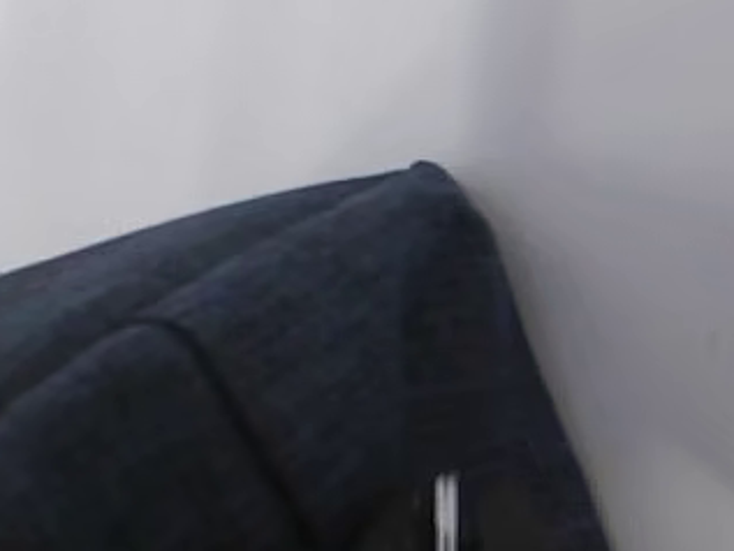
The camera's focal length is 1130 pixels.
please estimate depth for pixel (401,59) Answer: 21.0 cm
the camera and pixel (501,524) less than 18 cm apart? Yes or no? Answer: yes
Which object has the greater depth, pixel (86,142) or pixel (658,200)? Answer: pixel (86,142)
what is distance between pixel (658,200) and pixel (86,142) Answer: 18.3 cm
Which is nearest the camera out of pixel (496,202) and pixel (517,531)? Answer: pixel (517,531)
depth from camera for pixel (619,290) Answer: 16.8 cm
How much distance lies between pixel (501,524) and pixel (401,59), point to point? Answer: 12.3 cm
Measure how far pixel (619,290) and pixel (496,202) are from each other. Answer: 3.0 cm
